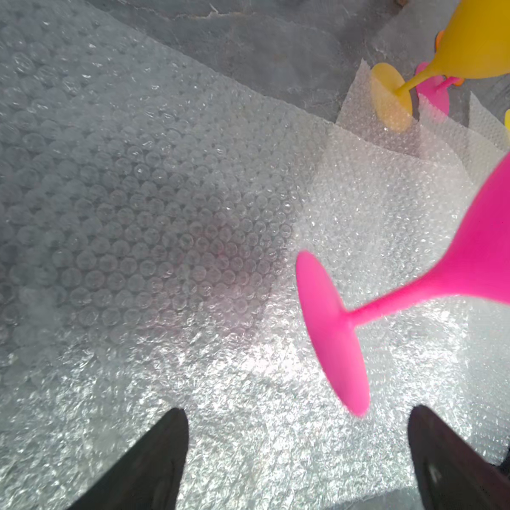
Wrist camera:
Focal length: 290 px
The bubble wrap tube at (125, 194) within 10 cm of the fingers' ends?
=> no
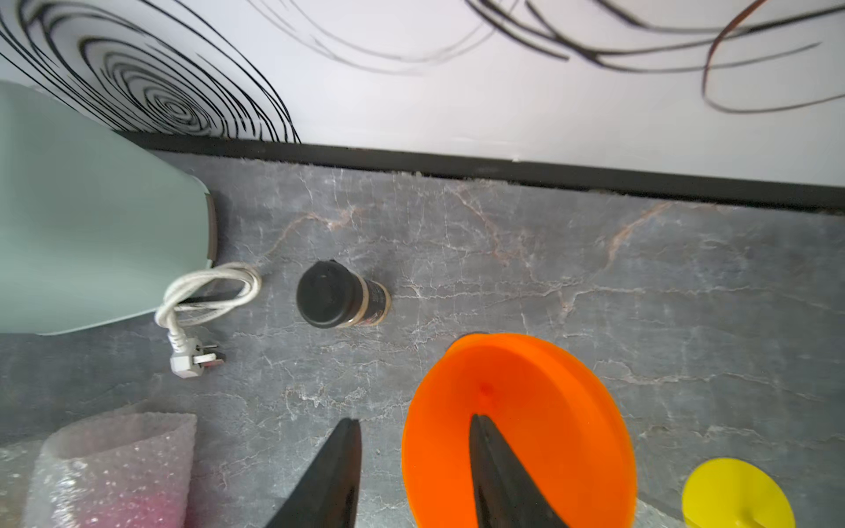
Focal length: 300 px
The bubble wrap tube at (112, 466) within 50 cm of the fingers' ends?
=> yes
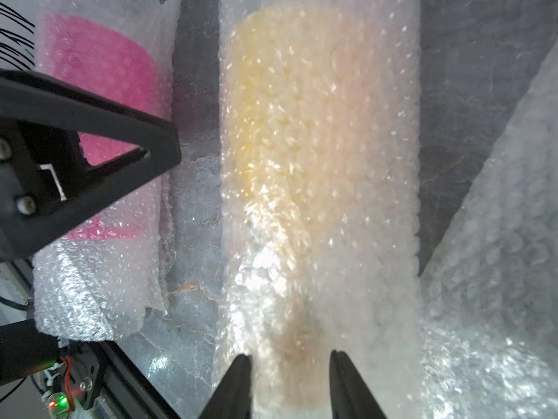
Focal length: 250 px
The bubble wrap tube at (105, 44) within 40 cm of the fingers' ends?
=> yes
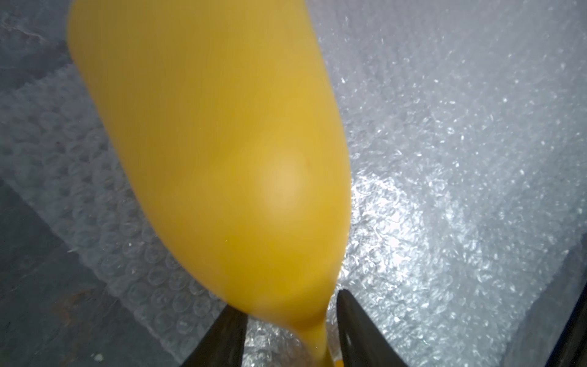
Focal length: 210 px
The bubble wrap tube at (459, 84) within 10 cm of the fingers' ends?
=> no
